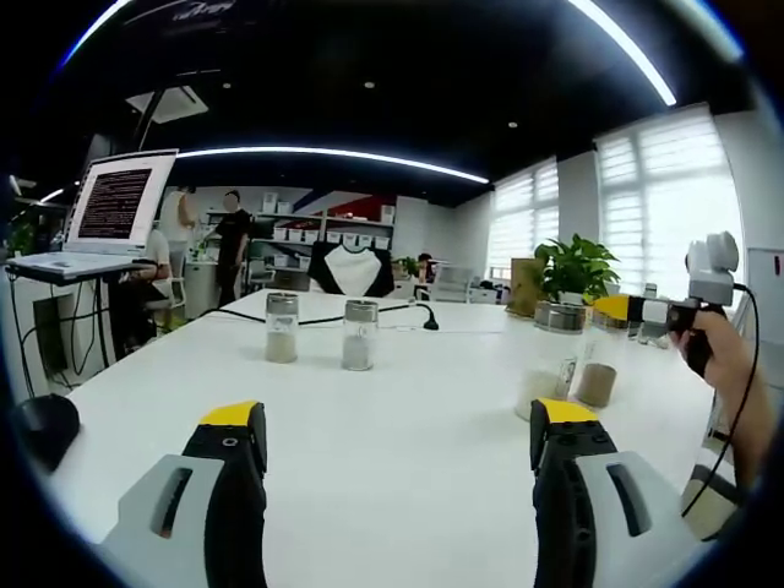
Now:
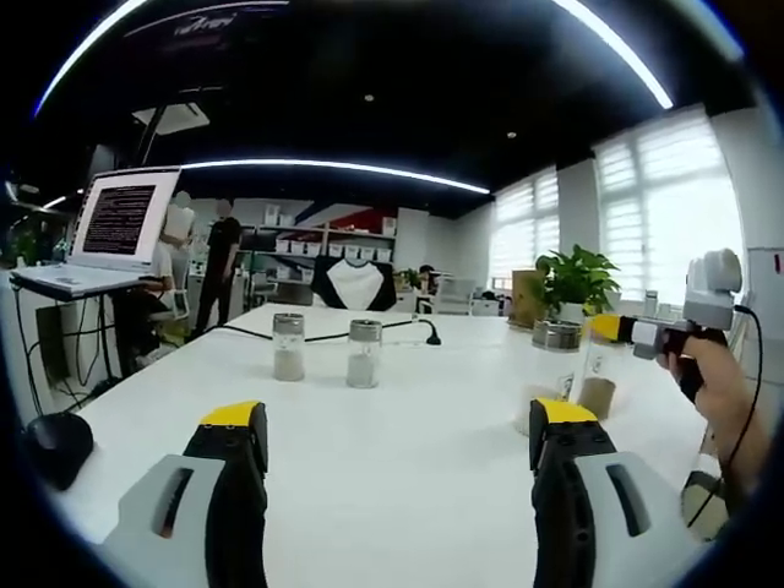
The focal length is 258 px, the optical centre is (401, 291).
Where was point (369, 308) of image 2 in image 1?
[366, 293]
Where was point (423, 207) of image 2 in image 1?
[421, 196]
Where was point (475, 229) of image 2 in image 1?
[474, 219]
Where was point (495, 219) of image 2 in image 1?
[494, 209]
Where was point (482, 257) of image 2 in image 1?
[480, 247]
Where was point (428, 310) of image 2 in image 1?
[425, 298]
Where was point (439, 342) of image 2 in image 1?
[436, 327]
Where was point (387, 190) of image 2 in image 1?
[386, 178]
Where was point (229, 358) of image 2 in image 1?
[222, 341]
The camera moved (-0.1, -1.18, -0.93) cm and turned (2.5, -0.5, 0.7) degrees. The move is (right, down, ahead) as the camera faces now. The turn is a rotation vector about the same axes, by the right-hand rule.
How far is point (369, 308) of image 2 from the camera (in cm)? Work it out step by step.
Same point in image 1: (366, 293)
Lens distortion: small
With the camera's turn undone = (366, 293) rotated by (-2.5, 0.5, -0.7) degrees = (368, 305)
Parallax in y = 305 − 308 = -3 px, too small to triangulate
Estimated depth ≈ 132.9 cm
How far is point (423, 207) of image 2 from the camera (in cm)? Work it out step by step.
Same point in image 1: (421, 196)
Lens distortion: small
With the camera's turn undone = (421, 196) rotated by (-2.5, 0.5, -0.7) degrees = (422, 208)
Parallax in x = 422 − 423 = -1 px, too small to triangulate
Estimated depth ≈ 513.4 cm
